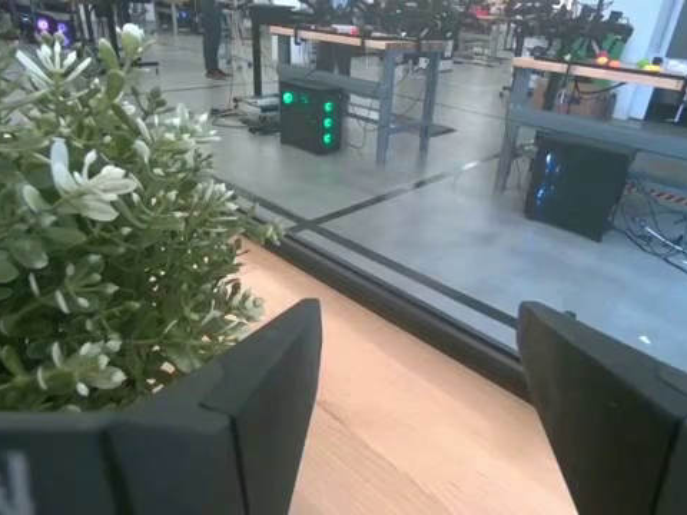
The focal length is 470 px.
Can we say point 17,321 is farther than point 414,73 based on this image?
No

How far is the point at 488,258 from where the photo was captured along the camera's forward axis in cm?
222.3

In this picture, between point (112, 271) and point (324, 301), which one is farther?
point (324, 301)

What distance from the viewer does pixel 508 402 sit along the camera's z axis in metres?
0.30

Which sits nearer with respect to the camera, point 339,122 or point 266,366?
point 266,366

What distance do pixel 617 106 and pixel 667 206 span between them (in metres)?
0.65

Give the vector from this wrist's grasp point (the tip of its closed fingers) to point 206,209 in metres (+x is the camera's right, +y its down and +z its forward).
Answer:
(-0.066, -0.035, 0.058)

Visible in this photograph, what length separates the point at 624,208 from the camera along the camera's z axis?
2.62 metres

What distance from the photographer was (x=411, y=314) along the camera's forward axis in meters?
0.36

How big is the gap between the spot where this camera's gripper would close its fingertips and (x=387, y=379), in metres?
0.22

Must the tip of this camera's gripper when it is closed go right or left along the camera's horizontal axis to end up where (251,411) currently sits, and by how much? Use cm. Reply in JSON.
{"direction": "left", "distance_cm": 3.1}

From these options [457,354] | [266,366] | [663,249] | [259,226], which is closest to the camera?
[266,366]

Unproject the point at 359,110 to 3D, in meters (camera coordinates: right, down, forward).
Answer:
(0.133, -1.137, 3.581)

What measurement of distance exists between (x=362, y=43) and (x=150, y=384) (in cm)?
338.8

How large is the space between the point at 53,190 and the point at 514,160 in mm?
3294

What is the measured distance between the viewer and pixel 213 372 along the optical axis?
0.238 ft

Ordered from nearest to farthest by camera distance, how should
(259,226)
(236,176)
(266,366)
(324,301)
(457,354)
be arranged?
(266,366), (259,226), (457,354), (324,301), (236,176)

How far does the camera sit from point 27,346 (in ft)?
0.42

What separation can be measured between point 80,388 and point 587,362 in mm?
109

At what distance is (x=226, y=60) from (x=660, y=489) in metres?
4.90

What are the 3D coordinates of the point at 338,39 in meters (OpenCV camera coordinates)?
(-0.030, -1.514, 3.201)

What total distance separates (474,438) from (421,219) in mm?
2371

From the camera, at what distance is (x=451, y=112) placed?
4.14 metres

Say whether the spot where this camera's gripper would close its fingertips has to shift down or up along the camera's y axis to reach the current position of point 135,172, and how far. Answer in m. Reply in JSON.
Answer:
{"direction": "up", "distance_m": 0.045}

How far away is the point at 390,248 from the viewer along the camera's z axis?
2.27 m

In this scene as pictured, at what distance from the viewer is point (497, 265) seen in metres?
2.17

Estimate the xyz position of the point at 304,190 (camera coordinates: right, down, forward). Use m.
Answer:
(-0.235, -0.407, 2.857)
